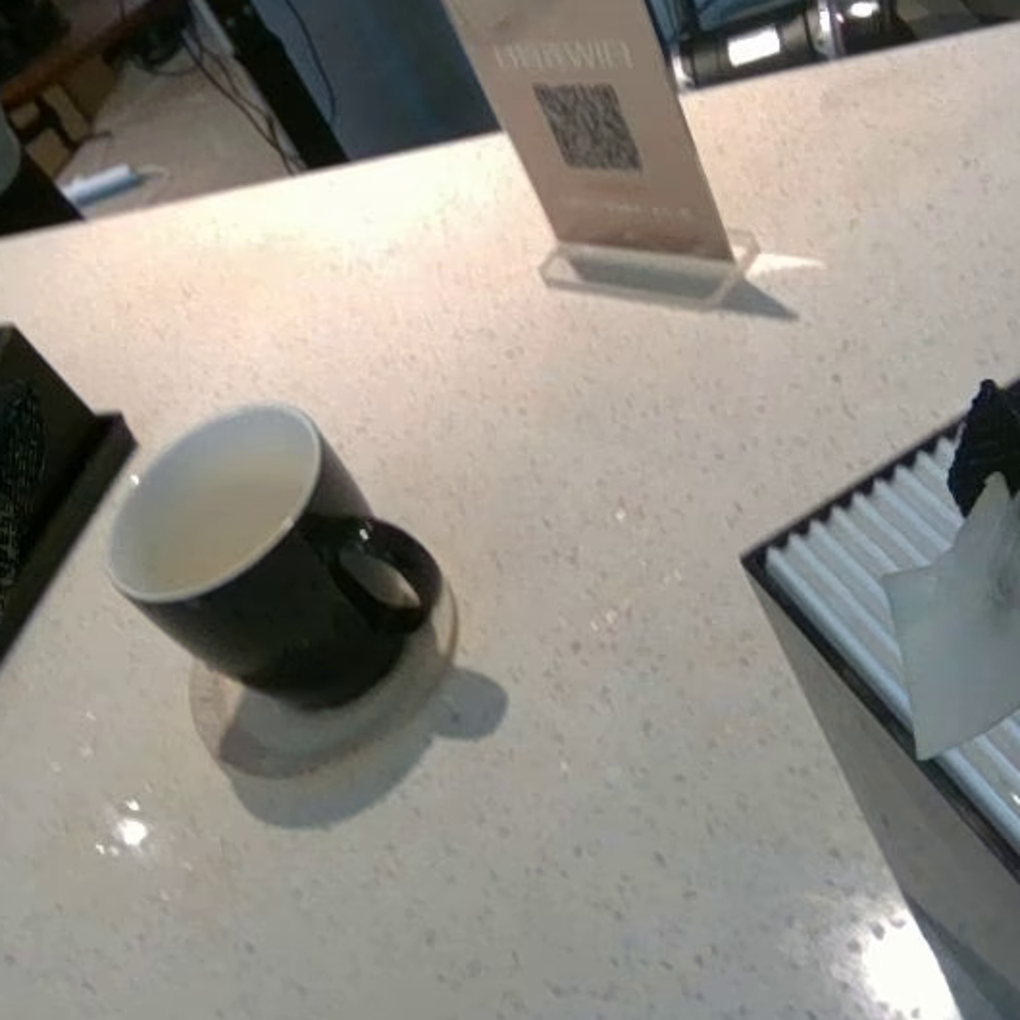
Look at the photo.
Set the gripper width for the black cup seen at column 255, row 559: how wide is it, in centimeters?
8.3 cm
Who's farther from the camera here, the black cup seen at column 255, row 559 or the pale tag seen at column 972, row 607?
the black cup
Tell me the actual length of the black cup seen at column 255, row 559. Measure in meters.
0.119 m
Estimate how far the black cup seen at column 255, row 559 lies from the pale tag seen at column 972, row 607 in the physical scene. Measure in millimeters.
318 mm
